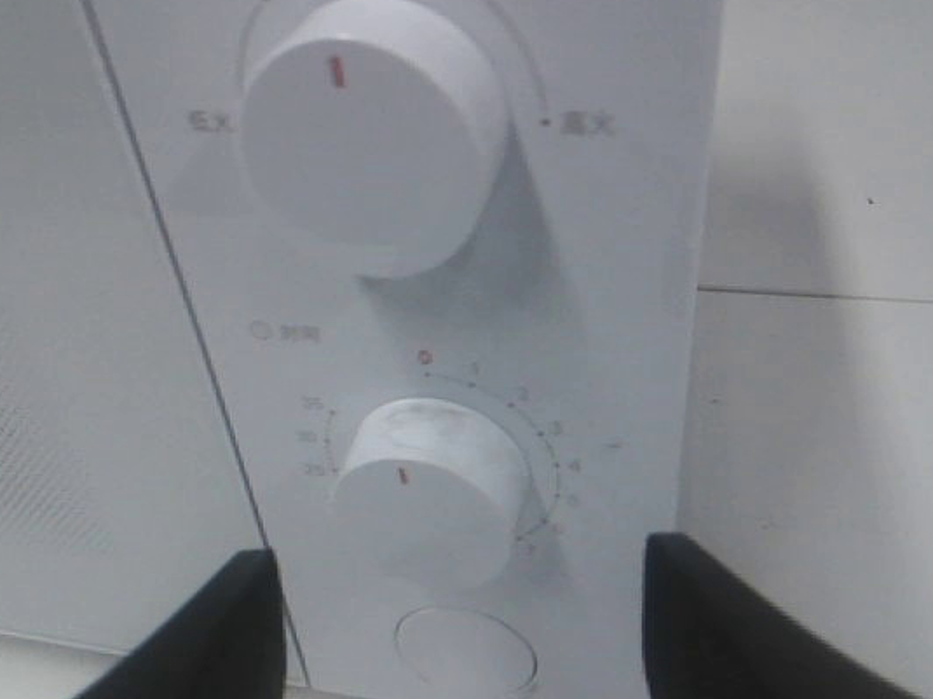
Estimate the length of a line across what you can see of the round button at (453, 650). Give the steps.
Actual size ~ 3.5 cm
Opposite edges: (395, 641), (536, 664)
Size in the image = sqrt((536 - 395)**2 + (664 - 641)**2) = 143 px
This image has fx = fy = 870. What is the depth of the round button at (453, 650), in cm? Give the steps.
Depth = focal length * actual size / size in the image = 870 * 3.5 / 143 = 21.3 cm
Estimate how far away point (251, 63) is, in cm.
13.4
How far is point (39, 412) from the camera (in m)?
0.197
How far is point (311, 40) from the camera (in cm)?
11.4
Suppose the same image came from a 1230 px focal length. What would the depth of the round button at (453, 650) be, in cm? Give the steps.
Depth = focal length * actual size / size in the image = 1230 * 3.5 / 143 = 30.1 cm
